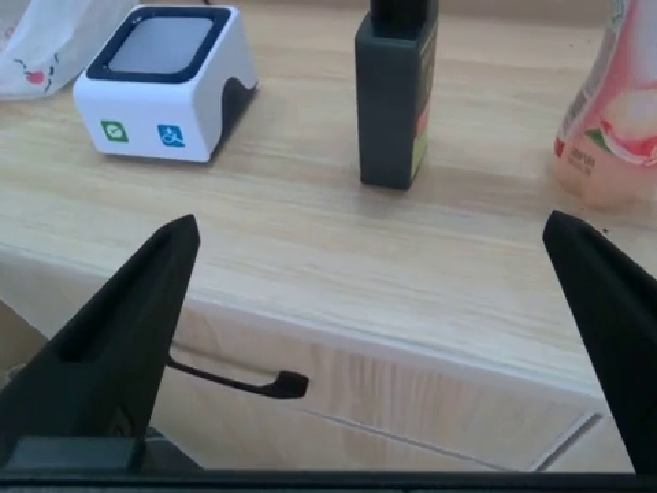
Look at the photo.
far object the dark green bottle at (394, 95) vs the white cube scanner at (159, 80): The white cube scanner
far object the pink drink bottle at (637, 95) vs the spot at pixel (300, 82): The spot at pixel (300, 82)
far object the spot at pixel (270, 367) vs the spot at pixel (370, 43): The spot at pixel (270, 367)
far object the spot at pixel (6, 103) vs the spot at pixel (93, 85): The spot at pixel (6, 103)
